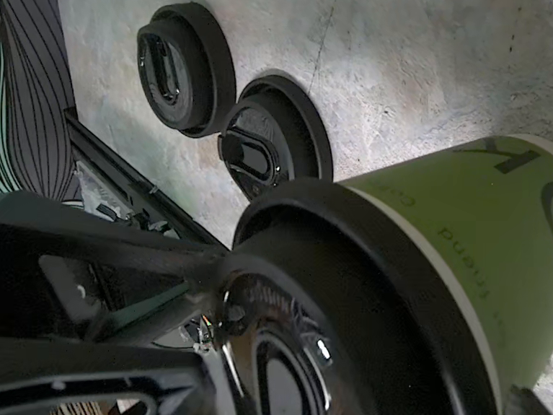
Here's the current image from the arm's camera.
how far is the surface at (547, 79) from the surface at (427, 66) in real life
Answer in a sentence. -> The distance is about 5.4 cm.
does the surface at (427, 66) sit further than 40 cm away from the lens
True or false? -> False
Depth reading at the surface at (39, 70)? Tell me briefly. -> Maybe 65.2 cm.
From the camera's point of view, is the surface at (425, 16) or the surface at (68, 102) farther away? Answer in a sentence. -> I think the surface at (68, 102).
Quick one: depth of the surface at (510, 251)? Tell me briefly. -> 11.5 cm, roughly.
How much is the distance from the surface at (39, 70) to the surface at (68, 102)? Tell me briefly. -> Straight line: 5.2 cm.
